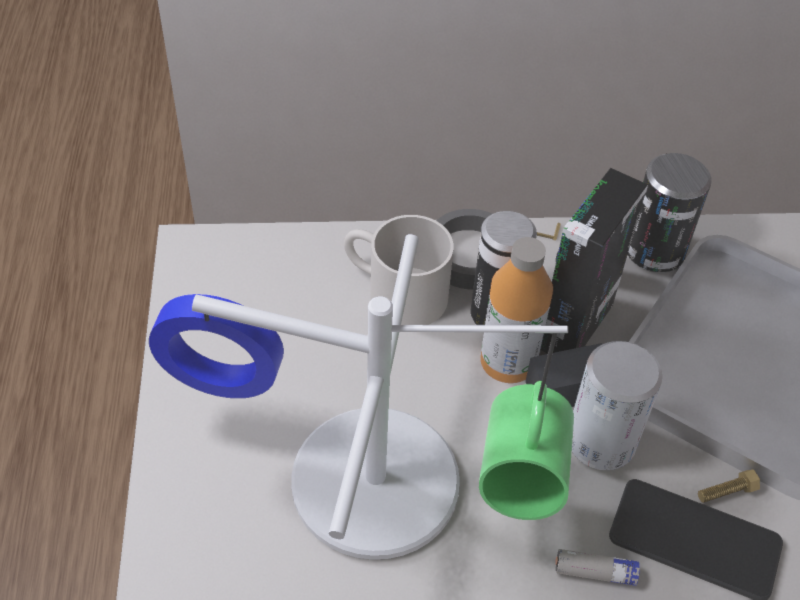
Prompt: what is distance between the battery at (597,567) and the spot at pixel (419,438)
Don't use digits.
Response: twenty centimetres

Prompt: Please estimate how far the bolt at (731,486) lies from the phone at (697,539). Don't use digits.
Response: six centimetres

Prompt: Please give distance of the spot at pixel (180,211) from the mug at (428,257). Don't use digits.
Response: one hundred twenty-one centimetres

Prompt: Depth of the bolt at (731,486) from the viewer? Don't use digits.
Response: one hundred centimetres

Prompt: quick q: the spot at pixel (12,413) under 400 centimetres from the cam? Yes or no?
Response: yes

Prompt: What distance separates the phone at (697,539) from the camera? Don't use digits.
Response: ninety-seven centimetres

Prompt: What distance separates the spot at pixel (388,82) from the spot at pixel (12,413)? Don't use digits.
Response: ninety-seven centimetres

